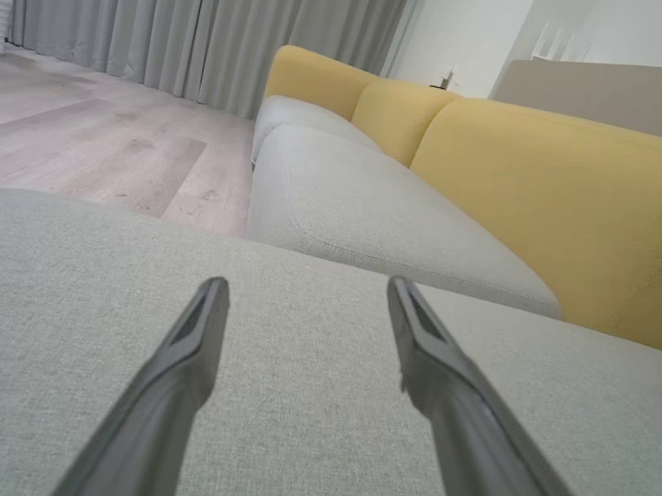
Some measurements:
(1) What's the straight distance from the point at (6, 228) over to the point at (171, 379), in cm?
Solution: 32.9 cm
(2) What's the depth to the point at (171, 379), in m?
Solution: 0.069 m
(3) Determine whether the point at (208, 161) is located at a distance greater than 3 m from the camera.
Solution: Nope
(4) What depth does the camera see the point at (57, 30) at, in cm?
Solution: 299.2 cm
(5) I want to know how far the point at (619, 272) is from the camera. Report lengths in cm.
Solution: 73.5 cm
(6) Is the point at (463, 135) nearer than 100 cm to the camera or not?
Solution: Nope
